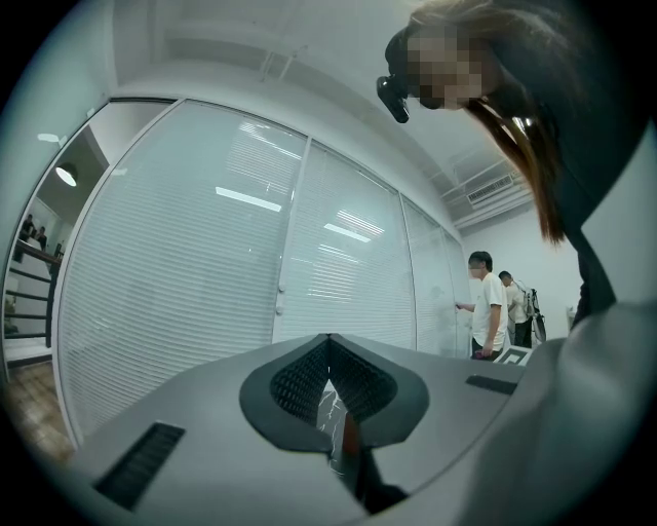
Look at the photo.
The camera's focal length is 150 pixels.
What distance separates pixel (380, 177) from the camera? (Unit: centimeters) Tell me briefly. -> The camera is separated from pixel (380, 177) by 136.1 cm.
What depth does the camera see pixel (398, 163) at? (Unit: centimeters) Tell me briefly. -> The estimated depth of pixel (398, 163) from the camera is 180.6 cm.
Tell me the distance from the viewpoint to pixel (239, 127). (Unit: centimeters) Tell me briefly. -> From the viewpoint of this photo, pixel (239, 127) is 75.7 cm away.
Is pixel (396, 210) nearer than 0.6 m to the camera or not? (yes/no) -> no
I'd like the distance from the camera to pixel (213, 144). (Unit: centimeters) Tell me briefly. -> From where the picture was taken, pixel (213, 144) is about 64.5 cm away.
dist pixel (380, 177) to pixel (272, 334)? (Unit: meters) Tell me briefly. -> In the real scene, pixel (380, 177) and pixel (272, 334) are separated by 1.557 m, point to point.
